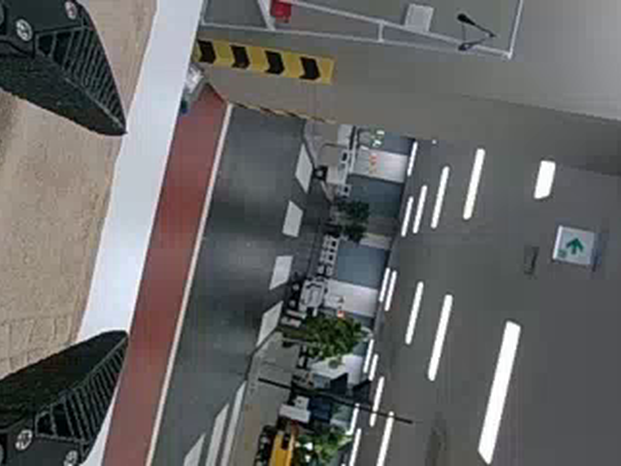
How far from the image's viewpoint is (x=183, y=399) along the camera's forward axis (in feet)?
11.511

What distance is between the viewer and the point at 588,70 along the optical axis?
6.579ft

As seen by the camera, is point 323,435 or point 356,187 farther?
point 356,187

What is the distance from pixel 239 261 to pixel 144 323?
1.881 metres

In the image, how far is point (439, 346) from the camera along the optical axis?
6234mm

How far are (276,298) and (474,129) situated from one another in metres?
5.468

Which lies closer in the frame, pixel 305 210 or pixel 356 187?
pixel 305 210

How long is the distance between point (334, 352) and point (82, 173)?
8847 mm

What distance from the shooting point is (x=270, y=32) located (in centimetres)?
213.4

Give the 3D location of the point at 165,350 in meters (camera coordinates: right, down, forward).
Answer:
(-1.032, 0.836, 2.946)

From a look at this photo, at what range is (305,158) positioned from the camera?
6.996 metres

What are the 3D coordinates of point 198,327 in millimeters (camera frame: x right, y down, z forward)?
(-951, 798, 3530)

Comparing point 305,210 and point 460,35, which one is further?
point 305,210

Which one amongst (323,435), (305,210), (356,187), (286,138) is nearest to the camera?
(286,138)

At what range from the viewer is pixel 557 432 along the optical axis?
2.918 m

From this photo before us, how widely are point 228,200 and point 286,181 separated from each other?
235.2 centimetres

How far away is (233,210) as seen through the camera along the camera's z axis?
3.791 m

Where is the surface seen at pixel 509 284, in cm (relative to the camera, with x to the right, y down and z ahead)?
(196.8, 51.1, 427.8)

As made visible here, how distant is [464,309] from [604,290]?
111.76 inches

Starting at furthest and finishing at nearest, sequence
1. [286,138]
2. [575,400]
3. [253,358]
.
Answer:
[253,358]
[286,138]
[575,400]

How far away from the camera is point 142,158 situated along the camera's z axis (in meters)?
0.502

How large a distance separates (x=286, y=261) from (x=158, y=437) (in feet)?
14.966

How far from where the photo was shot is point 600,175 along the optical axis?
3064mm
